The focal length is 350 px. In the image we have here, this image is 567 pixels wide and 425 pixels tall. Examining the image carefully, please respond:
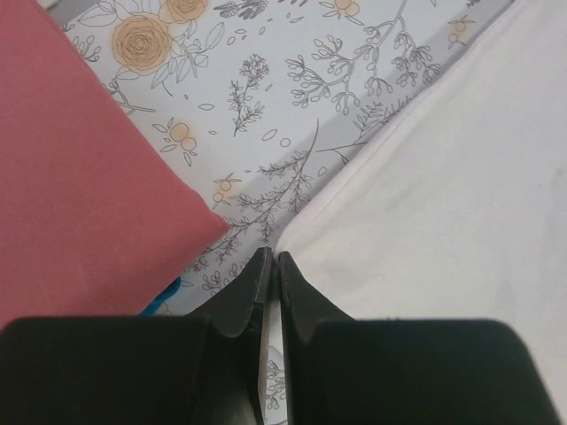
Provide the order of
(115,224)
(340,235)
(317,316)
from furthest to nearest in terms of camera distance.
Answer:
(340,235)
(115,224)
(317,316)

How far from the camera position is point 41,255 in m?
0.178

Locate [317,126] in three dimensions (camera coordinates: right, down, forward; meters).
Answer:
(0.027, -0.059, 0.227)

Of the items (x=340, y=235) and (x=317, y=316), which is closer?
(x=317, y=316)

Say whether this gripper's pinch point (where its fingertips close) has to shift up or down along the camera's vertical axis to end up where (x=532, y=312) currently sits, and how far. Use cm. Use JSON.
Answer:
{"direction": "down", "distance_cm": 4.6}

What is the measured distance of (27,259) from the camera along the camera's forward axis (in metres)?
0.178

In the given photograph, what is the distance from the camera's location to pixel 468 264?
223mm

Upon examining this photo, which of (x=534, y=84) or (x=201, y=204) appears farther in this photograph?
(x=534, y=84)

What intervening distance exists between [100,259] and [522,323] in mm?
259

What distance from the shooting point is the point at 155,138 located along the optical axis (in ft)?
0.742

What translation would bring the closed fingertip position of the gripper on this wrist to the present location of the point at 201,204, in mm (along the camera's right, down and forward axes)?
(-39, -24, 37)

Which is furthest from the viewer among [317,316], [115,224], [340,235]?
[340,235]

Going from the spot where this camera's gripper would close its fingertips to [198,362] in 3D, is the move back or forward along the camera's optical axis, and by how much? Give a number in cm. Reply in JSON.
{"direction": "back", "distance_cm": 10.8}

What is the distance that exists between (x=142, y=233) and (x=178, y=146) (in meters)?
0.072

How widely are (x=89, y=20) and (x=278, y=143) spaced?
151 millimetres

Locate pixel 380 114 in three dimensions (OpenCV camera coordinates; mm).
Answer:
(68, -66, 227)

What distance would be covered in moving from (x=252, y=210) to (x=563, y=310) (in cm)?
21.3

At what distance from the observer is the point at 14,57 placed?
0.184m

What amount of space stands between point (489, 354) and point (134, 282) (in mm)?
176

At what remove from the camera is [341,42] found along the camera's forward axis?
22.9cm

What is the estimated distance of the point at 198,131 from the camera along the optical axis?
227mm

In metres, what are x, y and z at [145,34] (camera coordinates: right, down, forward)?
(-0.087, -0.120, 0.228)

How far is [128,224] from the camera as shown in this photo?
0.587 ft

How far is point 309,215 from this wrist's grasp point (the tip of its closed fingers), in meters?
0.075

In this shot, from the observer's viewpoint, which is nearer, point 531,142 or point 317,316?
point 317,316

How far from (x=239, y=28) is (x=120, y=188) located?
13.2 cm

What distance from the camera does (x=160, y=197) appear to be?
183 mm
